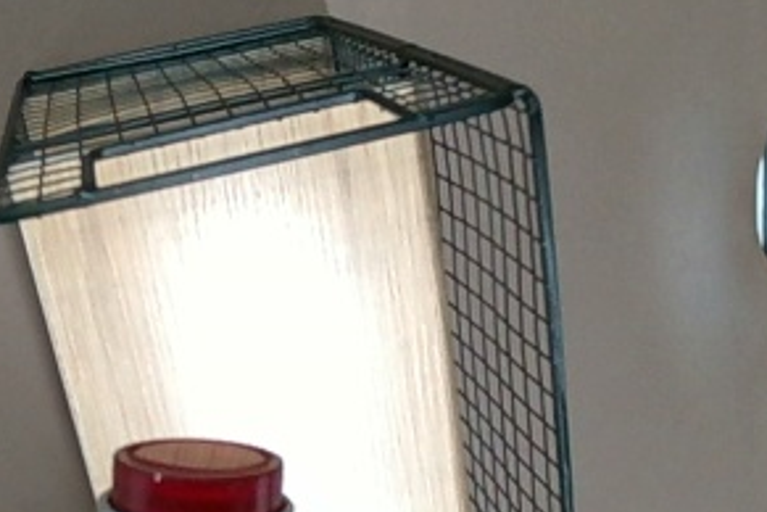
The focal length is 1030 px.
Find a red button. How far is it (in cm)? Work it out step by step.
Pixel: (170, 481)
Endpoints: (114, 481), (280, 481)
Size in pixels = 280 − 114 = 166 px
True size ≈ 2.2 cm
Distance from the camera = focal length × true size / size in pixels = 1030 × 2.2 / 166 = 13.7 cm
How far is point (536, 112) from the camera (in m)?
0.287
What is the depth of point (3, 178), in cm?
31.5
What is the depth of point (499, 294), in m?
0.353
